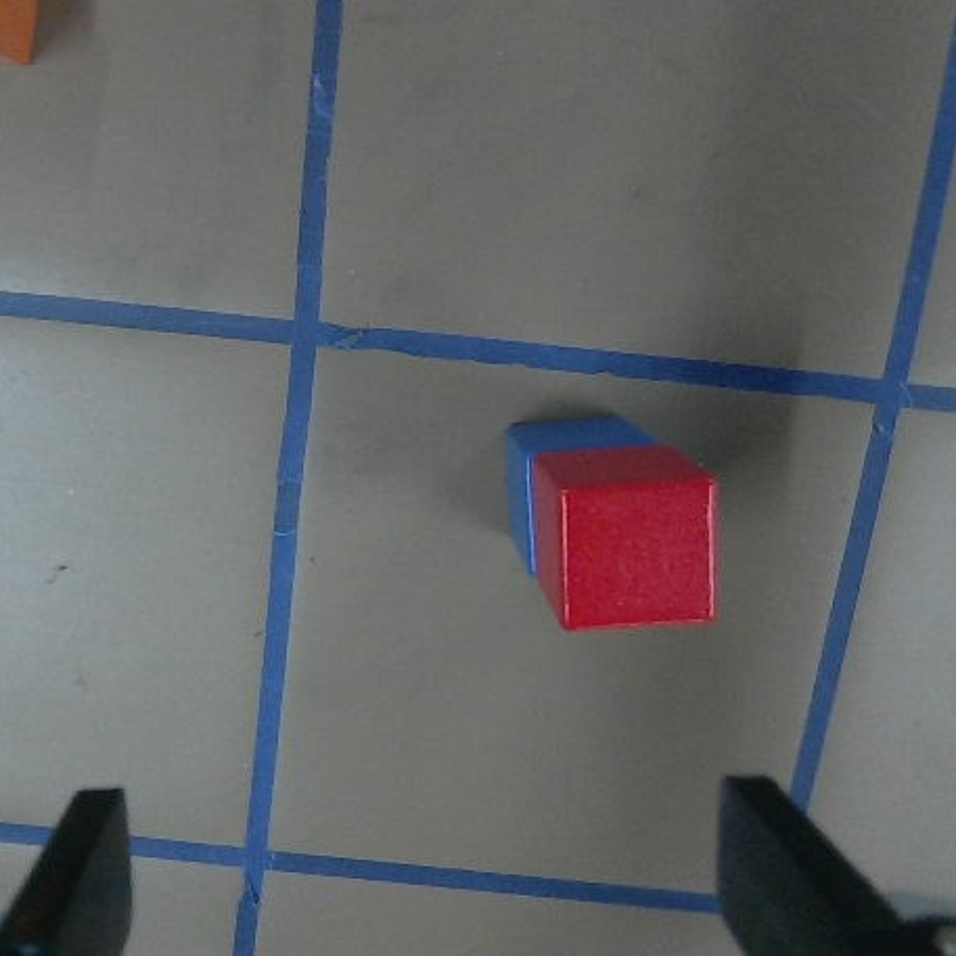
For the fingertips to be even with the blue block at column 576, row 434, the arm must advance 22 cm.
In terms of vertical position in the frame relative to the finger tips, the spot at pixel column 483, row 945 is further down.
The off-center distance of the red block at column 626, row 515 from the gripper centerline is 8 cm to the right.
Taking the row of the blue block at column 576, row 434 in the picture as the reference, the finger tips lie below it.
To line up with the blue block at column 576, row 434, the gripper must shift right.
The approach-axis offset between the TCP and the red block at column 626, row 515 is 15 cm.
